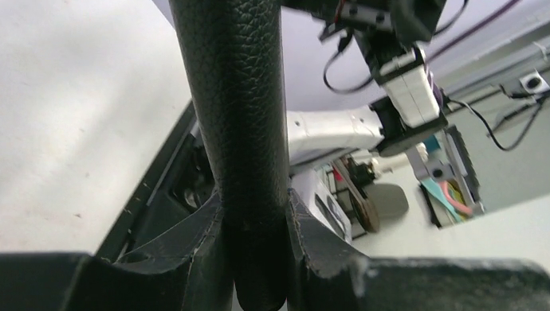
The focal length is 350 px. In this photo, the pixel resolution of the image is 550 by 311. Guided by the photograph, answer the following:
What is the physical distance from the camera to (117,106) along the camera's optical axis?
0.473 m

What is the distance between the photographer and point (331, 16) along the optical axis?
24.8 centimetres

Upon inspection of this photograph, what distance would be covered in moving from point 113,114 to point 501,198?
9.319 feet

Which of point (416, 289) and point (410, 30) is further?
point (410, 30)

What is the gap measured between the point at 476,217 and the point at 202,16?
2.862 metres

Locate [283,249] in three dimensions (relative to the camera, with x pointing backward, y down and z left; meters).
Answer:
(-0.079, 0.022, -0.002)

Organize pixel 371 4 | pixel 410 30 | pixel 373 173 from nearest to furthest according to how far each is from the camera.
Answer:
1. pixel 410 30
2. pixel 371 4
3. pixel 373 173

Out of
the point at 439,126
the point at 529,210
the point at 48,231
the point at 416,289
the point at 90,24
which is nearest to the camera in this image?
the point at 416,289

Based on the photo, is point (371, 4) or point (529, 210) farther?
point (529, 210)

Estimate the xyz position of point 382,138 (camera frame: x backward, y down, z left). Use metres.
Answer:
(-0.574, -0.028, -0.178)

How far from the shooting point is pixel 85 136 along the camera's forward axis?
407 mm

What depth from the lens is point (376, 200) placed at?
2580 mm

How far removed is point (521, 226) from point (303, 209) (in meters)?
2.783

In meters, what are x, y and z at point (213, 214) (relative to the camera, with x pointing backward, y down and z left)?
(-0.105, 0.018, 0.019)

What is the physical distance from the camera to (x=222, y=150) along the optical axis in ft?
0.302

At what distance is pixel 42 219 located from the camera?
32.5 centimetres

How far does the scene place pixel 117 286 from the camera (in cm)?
3.2

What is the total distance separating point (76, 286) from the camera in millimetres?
32

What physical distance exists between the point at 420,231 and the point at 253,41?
9.100 ft

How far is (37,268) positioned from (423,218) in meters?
2.867

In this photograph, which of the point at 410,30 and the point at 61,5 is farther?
the point at 61,5

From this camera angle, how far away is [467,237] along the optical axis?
2.399 metres

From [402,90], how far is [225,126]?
0.406 meters
